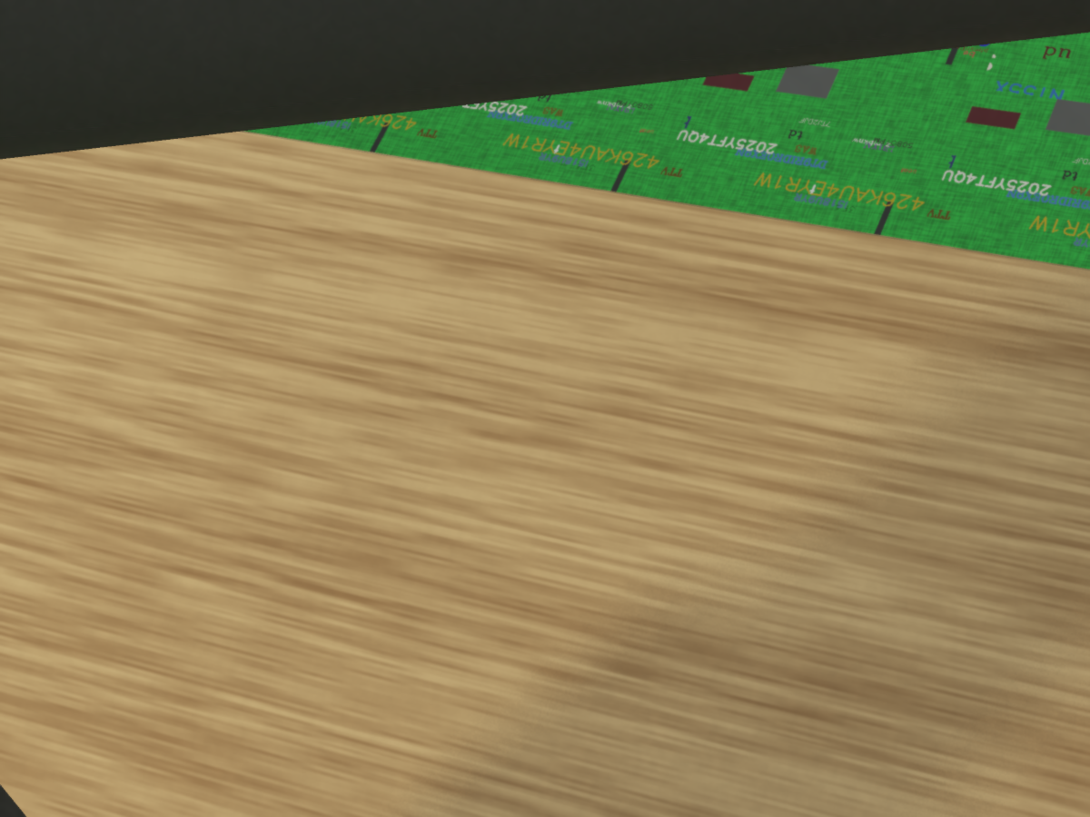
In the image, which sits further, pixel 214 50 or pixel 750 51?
pixel 750 51

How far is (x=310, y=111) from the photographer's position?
346 millimetres

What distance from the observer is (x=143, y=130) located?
340 millimetres

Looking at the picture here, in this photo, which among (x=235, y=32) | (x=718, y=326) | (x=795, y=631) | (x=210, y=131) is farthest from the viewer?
(x=718, y=326)

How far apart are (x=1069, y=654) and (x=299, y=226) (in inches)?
11.72

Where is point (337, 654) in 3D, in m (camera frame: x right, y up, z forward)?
(-0.059, -0.071, 0.773)

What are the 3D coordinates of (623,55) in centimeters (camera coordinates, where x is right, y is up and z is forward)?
(1.0, 4.6, 34.9)

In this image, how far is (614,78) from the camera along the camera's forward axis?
36.0 cm

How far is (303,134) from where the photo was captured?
6.704ft

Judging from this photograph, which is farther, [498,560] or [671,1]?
[498,560]

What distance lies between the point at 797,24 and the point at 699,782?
0.395 m

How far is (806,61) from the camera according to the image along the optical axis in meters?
0.372

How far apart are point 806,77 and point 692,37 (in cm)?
161.1

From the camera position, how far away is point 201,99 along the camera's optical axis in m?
0.332

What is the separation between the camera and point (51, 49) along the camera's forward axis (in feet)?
1.036

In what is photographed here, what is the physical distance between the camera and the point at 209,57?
325 millimetres

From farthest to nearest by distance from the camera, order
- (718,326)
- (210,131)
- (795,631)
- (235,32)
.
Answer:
(718,326) → (795,631) → (210,131) → (235,32)

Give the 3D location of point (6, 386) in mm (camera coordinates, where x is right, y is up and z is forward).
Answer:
(-173, 7, 867)

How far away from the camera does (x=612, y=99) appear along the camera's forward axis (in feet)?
6.492

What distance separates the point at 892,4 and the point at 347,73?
7.4 centimetres

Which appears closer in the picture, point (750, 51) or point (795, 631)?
point (750, 51)

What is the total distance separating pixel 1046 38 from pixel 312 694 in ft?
4.117
